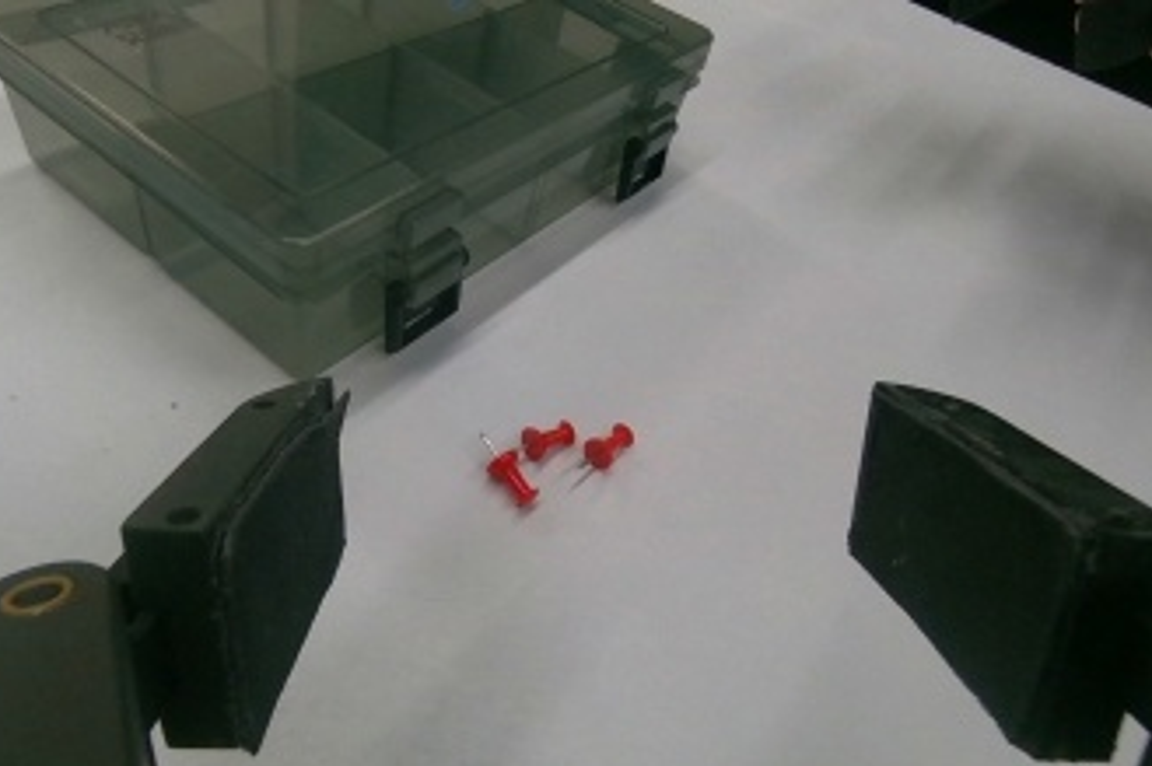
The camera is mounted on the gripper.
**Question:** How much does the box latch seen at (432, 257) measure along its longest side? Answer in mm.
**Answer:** Approximately 42 millimeters

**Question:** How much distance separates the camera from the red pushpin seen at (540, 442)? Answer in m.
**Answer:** Approximately 0.199 meters

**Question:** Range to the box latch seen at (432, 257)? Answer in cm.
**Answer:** Approximately 19.6 centimeters

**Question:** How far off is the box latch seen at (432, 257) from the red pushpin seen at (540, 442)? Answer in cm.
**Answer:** Approximately 5.6 centimeters

